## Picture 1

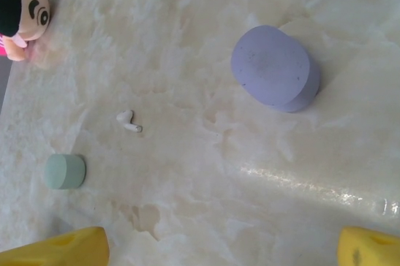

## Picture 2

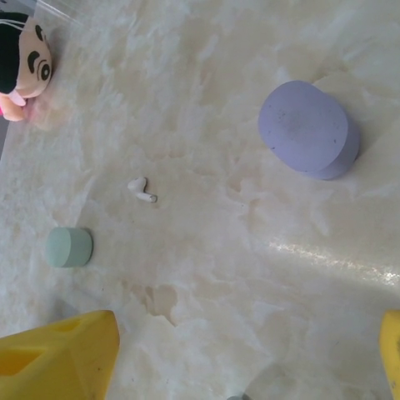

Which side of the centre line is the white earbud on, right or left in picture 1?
left
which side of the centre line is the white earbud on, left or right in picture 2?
left
